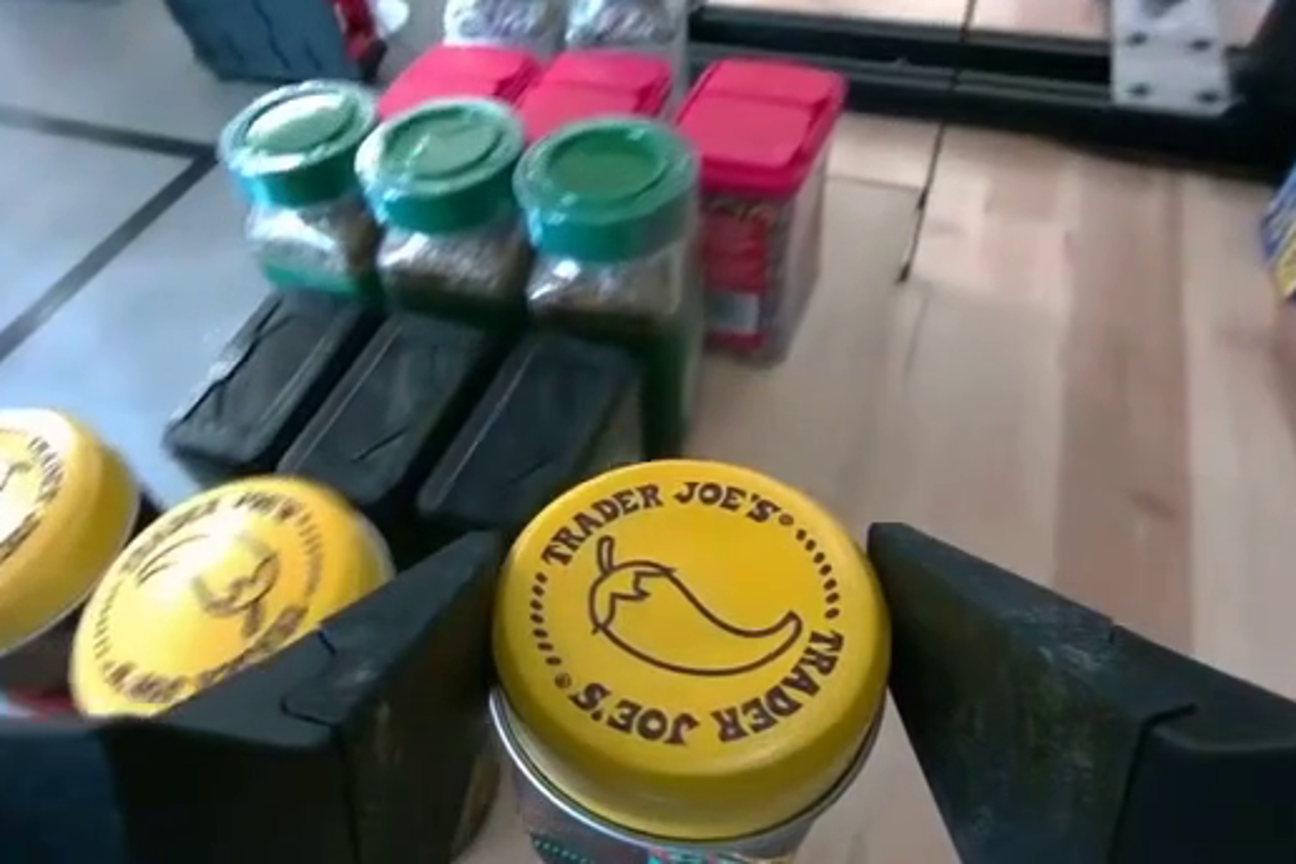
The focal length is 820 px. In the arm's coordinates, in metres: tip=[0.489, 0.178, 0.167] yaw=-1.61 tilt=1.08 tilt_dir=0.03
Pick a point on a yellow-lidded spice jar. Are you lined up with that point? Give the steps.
Yellow-lidded spice jar: at (691, 624)
Spot straight below the gripper: (690, 562)
Error right in the picture ≈ 0.000 m
Error up in the picture ≈ -0.017 m
Picture right, in the arm's axes = (cos(yaw), sin(yaw)) = (cos(-1.61), sin(-1.61)) = (-0.039, -0.999)
Picture up, in the arm's axes = (-sin(yaw), cos(yaw)) = (0.999, -0.039)
Move = error right × picture right + error up × picture up = 0.000 × (-0.039, -0.999) + (-0.017) × (0.999, -0.039) = (-0.017, 0.001) m
Target = tip + move = (0.489, 0.178) + (-0.017, 0.001) = (0.472, 0.179) m
Length of the move = √((-0.017)² + 0.001²) = 0.017 m
Lined up (within 0.02 m)? 0.017 < 0.02, so yes
